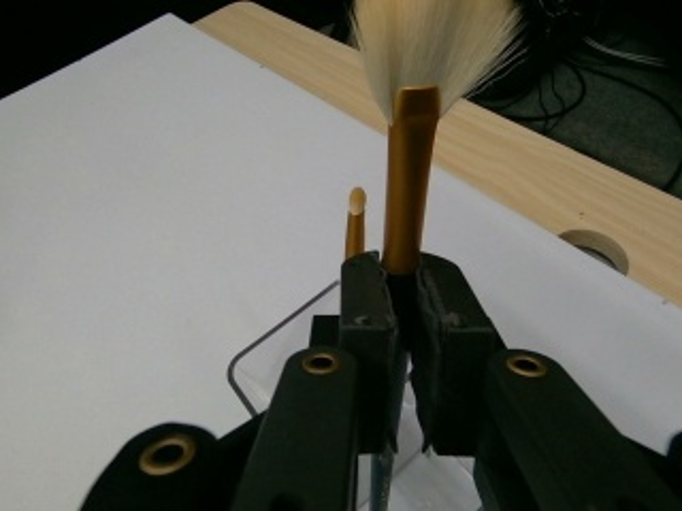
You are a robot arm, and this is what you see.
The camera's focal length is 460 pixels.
[request] Can you measure pixel (450, 284) to pixel (369, 382), in millimeters?
[reply] 26 millimetres
[request] Pixel (523, 113) vs pixel (28, 307), which is nearer the lens?
[reply] pixel (28, 307)
[request] What's the camera depth reading for pixel (450, 284), in millimeters?
[reply] 89 millimetres
[request] Between pixel (28, 307) and pixel (516, 211), how far is it, in millimeters?
[reply] 354 millimetres
[request] Is pixel (516, 211) further away from the camera than pixel (369, 382)? Write 1 for yes and 0 for no.
[reply] 1
[request] I want to know how far pixel (47, 333) is from the camera. (in millimeters)
[reply] 309 millimetres
[request] Distance between pixel (47, 333) and pixel (222, 113) please
(in millimeters)
[reply] 233 millimetres
